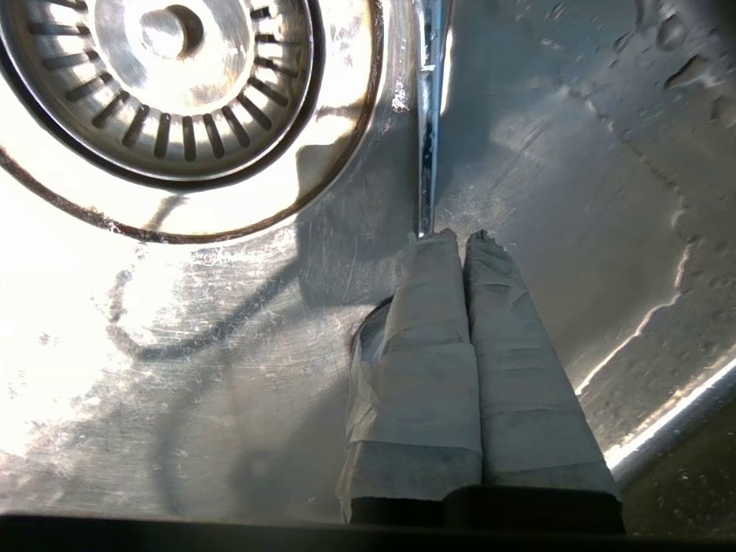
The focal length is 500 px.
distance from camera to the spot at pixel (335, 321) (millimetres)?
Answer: 183 mm.
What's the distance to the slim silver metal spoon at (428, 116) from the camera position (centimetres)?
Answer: 15.3 cm.
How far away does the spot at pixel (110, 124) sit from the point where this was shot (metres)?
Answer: 0.156 m.
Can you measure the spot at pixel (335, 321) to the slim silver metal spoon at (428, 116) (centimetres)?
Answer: 7.9 cm.
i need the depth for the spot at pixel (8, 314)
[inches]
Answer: 6.8 in.
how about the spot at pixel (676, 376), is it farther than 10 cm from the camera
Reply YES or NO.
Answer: YES.
